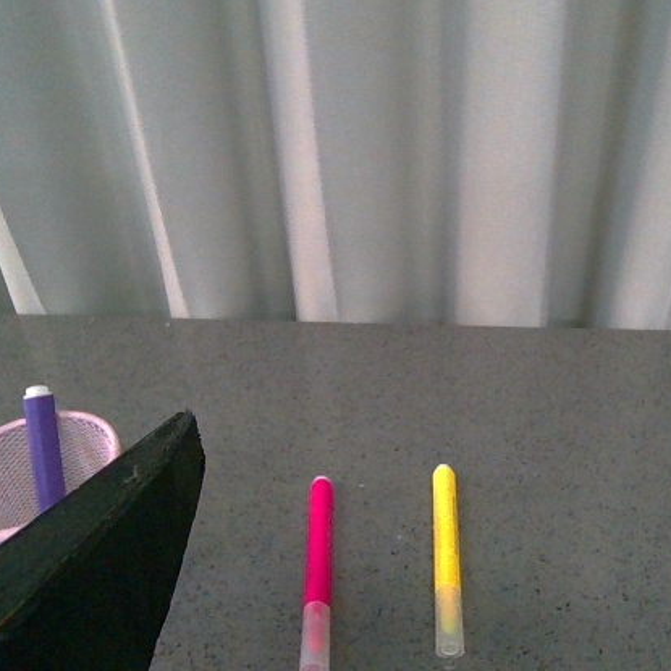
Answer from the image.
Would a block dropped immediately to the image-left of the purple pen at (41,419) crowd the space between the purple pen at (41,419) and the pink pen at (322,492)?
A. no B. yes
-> A
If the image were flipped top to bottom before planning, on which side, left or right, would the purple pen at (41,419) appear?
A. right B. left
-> B
